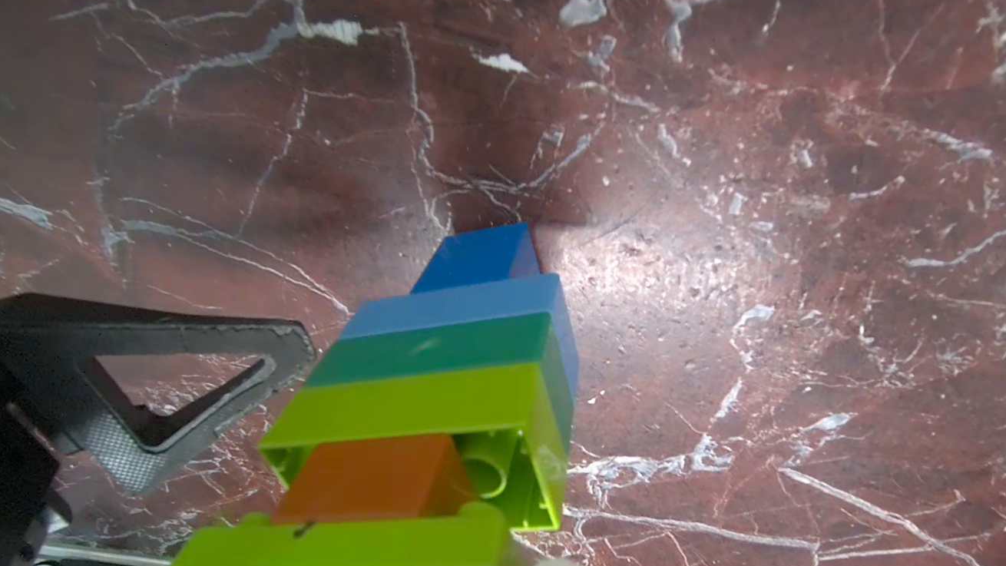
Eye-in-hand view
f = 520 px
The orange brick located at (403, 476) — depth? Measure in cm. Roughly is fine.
The estimated depth of the orange brick located at (403, 476) from the camera is 10cm.
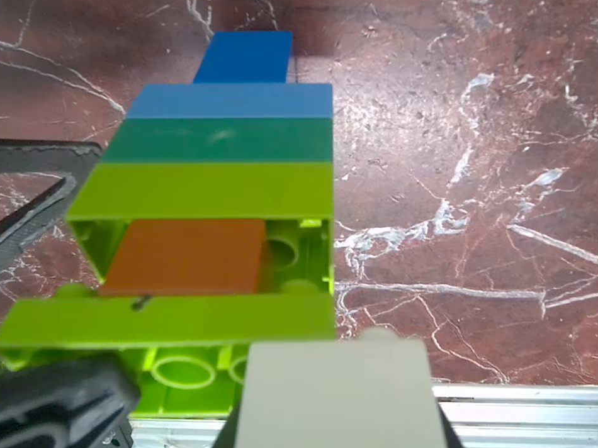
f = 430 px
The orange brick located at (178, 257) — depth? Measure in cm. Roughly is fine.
The estimated depth of the orange brick located at (178, 257) from the camera is 9cm.
